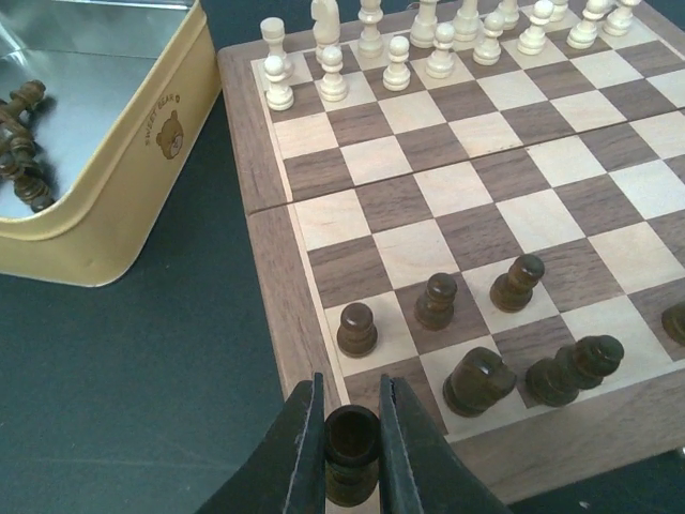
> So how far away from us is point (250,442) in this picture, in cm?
It's roughly 17.2 centimetres from the lens.
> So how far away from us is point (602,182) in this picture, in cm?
It's roughly 20.3 centimetres from the lens.
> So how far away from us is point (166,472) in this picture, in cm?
It's roughly 16.8 centimetres from the lens.
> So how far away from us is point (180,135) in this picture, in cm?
It's roughly 24.6 centimetres from the lens.
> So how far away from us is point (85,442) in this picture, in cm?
It's roughly 17.5 centimetres from the lens.
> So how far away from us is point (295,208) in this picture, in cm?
It's roughly 20.2 centimetres from the lens.
